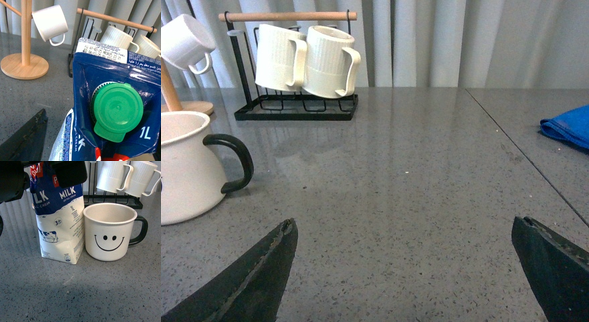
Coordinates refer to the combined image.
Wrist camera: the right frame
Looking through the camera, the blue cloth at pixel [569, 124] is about 40.2 centimetres away.
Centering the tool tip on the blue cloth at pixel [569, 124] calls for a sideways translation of 28.7 centimetres to the right.
